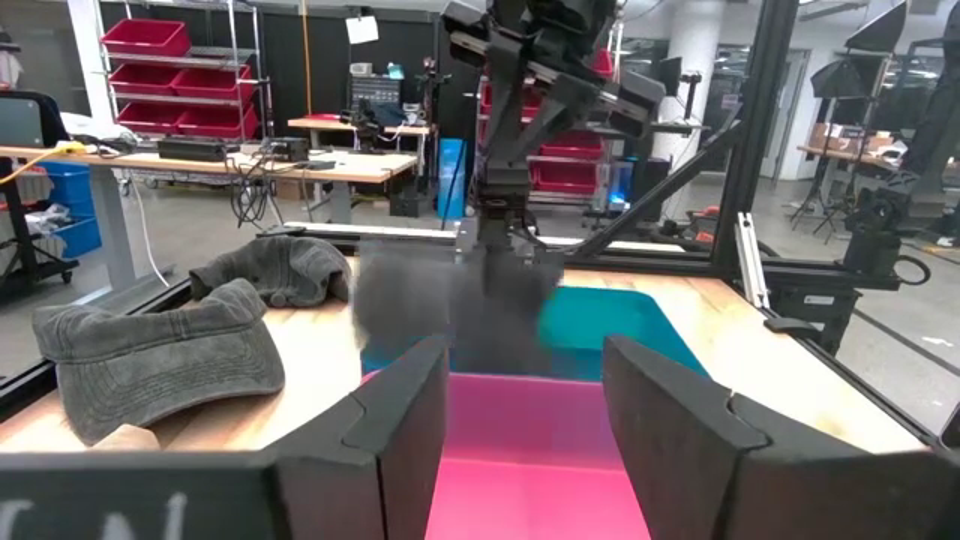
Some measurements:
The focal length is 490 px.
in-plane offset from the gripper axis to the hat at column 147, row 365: left 27.2 cm, down 13.8 cm
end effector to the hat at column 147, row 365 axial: 22.9 cm
